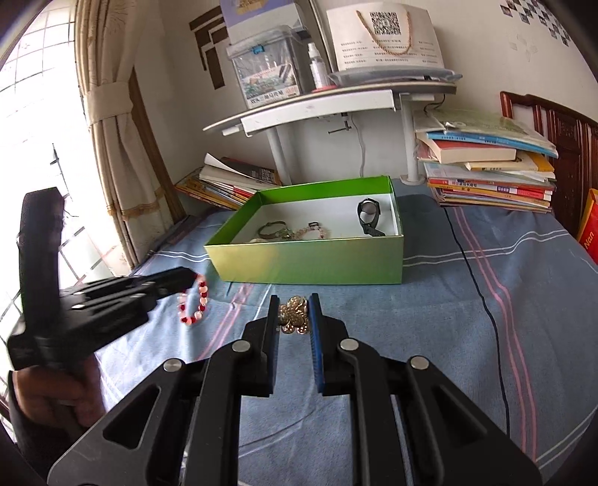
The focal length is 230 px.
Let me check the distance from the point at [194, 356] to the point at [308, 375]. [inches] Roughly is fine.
around 6 inches
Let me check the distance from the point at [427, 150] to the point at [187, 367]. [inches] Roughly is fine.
around 19 inches
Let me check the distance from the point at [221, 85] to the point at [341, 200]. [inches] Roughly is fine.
around 21 inches
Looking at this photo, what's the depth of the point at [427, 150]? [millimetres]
around 380 millimetres
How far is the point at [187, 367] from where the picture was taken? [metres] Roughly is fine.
around 0.07 metres
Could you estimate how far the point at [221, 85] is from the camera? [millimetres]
around 553 millimetres
